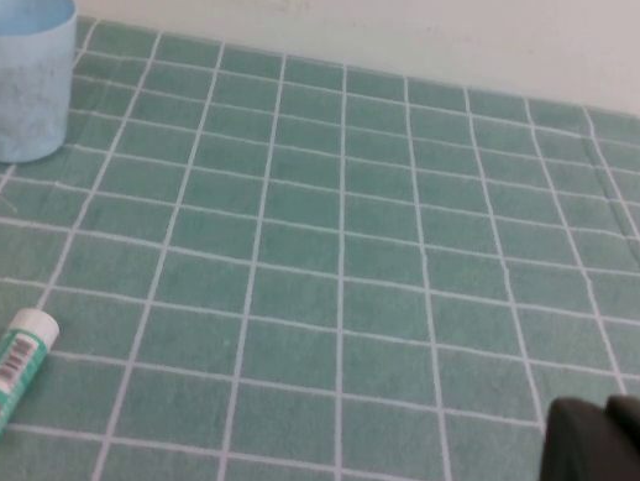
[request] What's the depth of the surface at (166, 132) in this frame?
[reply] 48.3 cm
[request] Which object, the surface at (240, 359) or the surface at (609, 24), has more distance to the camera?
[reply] the surface at (609, 24)
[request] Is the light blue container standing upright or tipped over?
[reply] standing upright
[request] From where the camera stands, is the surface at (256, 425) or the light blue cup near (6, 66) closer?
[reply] the surface at (256, 425)
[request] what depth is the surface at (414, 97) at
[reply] 58.1 cm
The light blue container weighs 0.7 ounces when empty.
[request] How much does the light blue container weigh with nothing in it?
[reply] 0.7 ounces
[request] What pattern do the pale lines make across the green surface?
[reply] a grid of squares
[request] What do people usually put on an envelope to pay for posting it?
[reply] a postage stamp
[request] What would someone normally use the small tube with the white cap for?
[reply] gluing paper together
